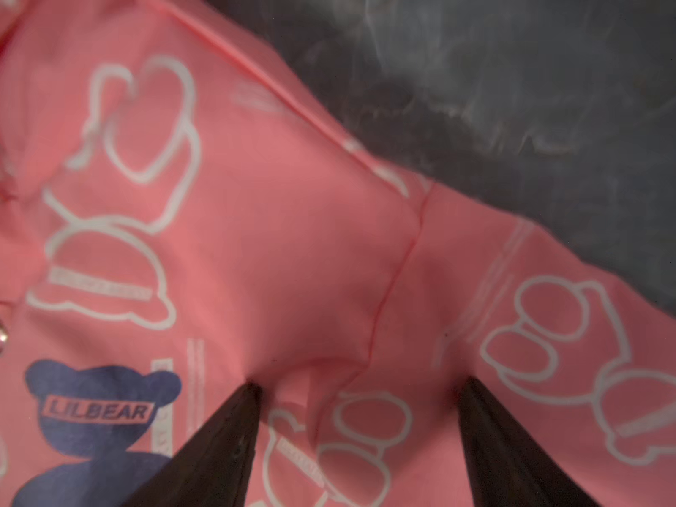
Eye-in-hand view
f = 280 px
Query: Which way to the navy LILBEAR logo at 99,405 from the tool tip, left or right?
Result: left
